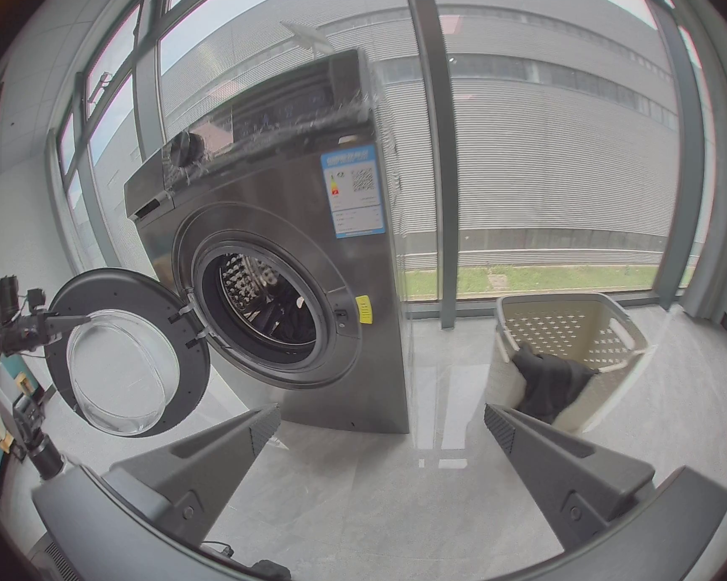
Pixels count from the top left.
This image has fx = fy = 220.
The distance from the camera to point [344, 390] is 19.1 inches.
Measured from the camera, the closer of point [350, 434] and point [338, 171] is point [338, 171].
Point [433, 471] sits 18.2 inches from the camera.
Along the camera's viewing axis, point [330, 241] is 11.8 inches out.
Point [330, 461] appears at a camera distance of 21.2 inches.
